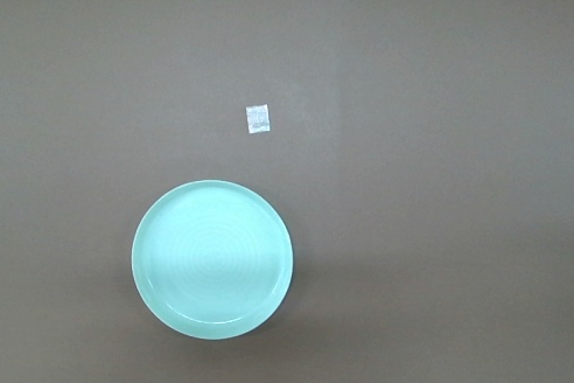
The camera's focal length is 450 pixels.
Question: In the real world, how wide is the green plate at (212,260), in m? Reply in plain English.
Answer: Edge to edge, the green plate at (212,260) spans 0.185 metres.

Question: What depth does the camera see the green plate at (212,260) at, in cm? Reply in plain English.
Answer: Relative to the camera, the green plate at (212,260) sits at a depth of 52.9 centimetres.

